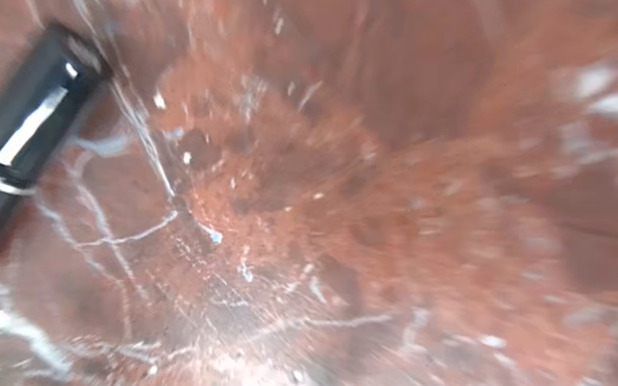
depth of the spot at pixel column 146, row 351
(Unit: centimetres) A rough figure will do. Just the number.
16
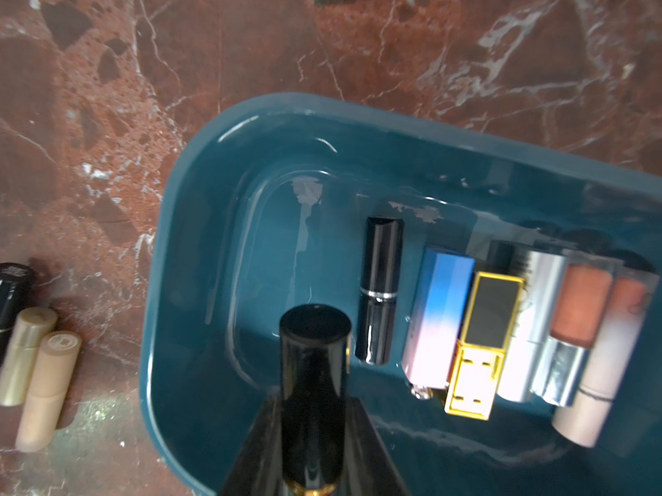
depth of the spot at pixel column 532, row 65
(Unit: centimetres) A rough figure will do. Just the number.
15
